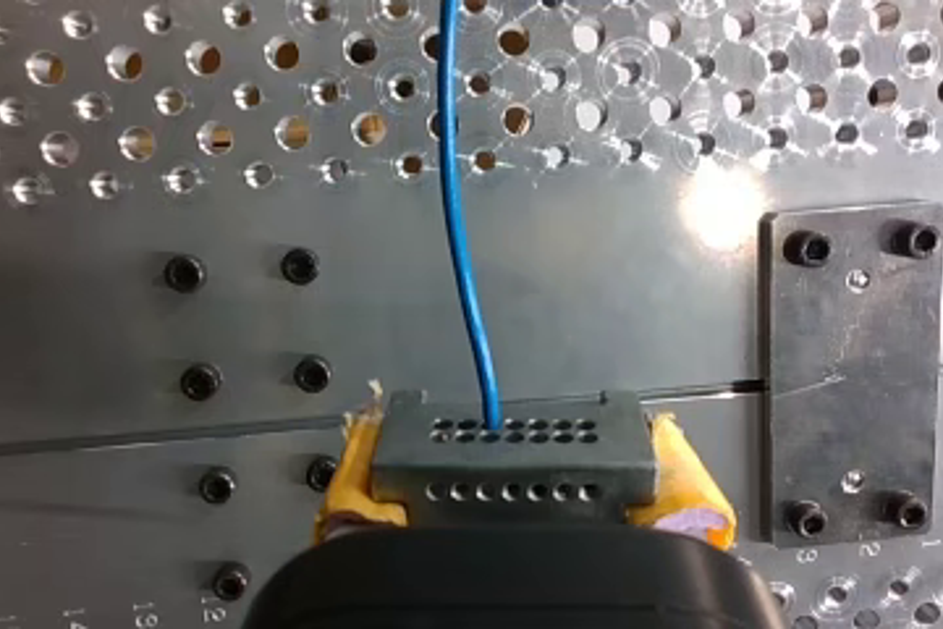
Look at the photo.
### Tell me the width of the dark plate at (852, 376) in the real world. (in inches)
About 2.0 inches.

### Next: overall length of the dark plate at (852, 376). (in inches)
I'd say 3.9 inches.

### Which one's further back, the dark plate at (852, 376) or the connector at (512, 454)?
Looks like the dark plate.

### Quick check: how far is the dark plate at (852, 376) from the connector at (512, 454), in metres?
Somewhere around 0.154 metres.

